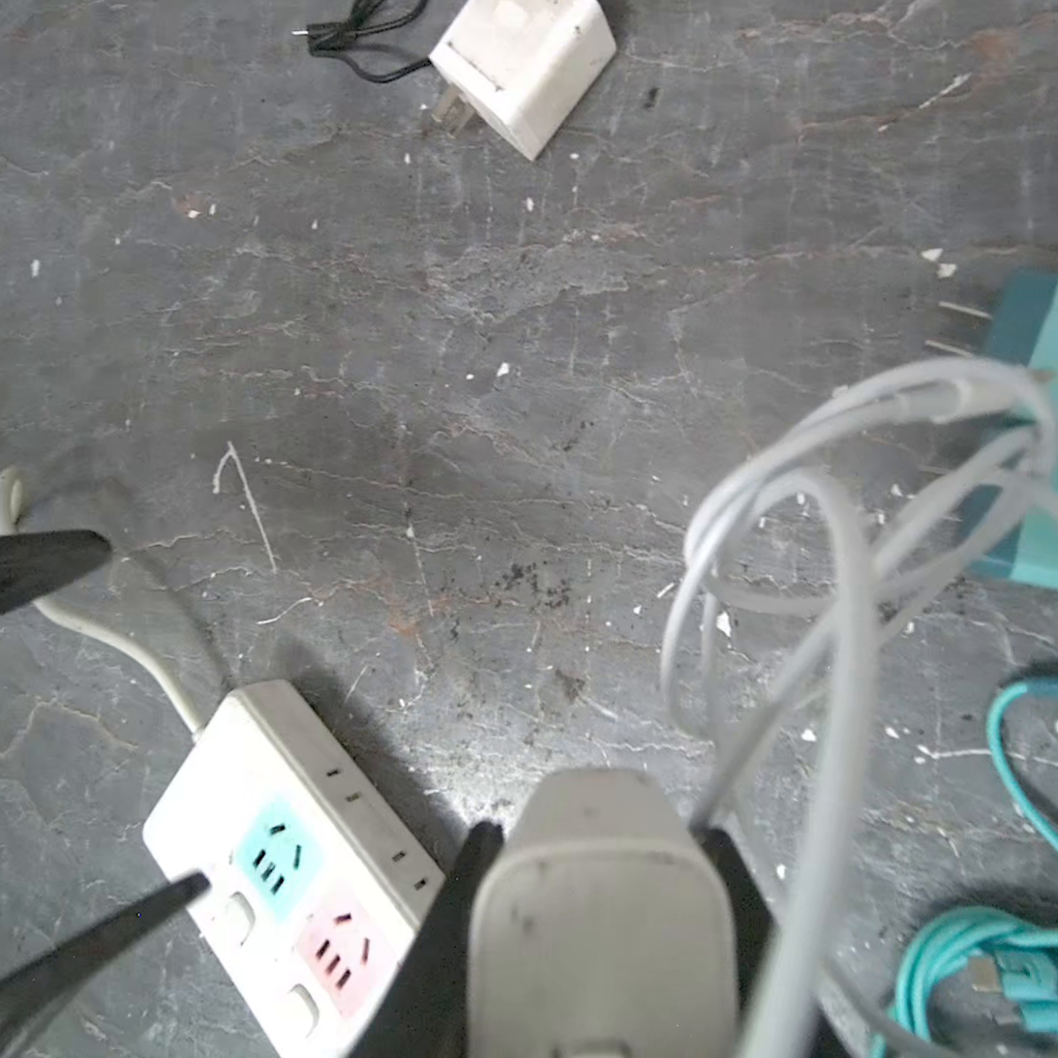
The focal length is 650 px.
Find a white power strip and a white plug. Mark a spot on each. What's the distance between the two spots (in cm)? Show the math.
White power strip: pixel (269, 816), depth ~ 25.8 cm
White plug: pixel (521, 54), depth ~ 25.7 cm
Gap in the image plane ~ 29.9 cm
Depth gap = 25.8 - 25.7 = 0.1 cm
Total distance = sqrt(gap in the image plane**2 + depth gap**2) = sqrt(29.9**2 + 0.1**2) = 29.9 cm
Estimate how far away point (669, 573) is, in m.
0.246
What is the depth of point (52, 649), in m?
0.353
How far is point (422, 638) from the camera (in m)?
0.278
